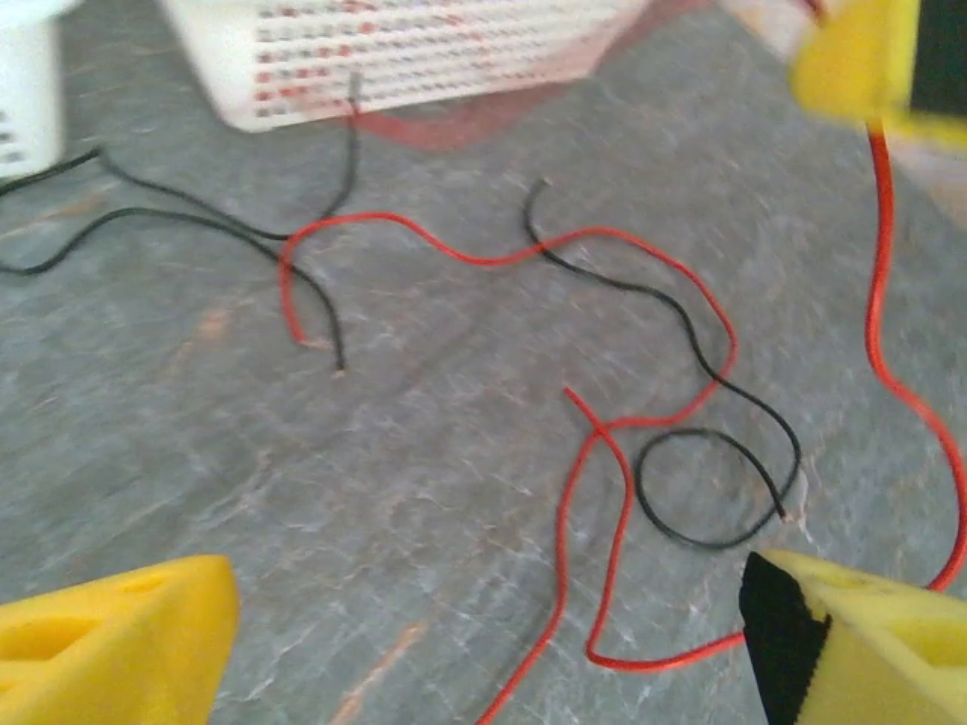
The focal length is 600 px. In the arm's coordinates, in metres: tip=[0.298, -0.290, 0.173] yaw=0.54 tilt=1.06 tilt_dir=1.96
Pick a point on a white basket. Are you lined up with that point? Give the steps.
White basket: pixel (274, 64)
Going straight down, the gripper lands at: (376, 683)
Offset right in the image ≈ -0.086 m
Offset up in the image ≈ 0.272 m
Image right, in the arm's axes = (cos(yaw), sin(yaw)) = (cos(0.54), sin(0.54)) = (0.858, 0.514)
Image up, in the arm's axes = (-sin(yaw), cos(yaw)) = (-0.514, 0.858)
Move = offset right · image right + offset up · image up = -0.086 · (0.858, 0.514) + 0.272 · (-0.514, 0.858) = (-0.214, 0.189) m
Goal = tip + move = (0.298, -0.290) + (-0.214, 0.189) = (0.084, -0.101) m
Length of the move = √((-0.214)² + 0.189²) = 0.286 m
Lined up (within 0.02 m)? 0.286 ≥ 0.02, so no
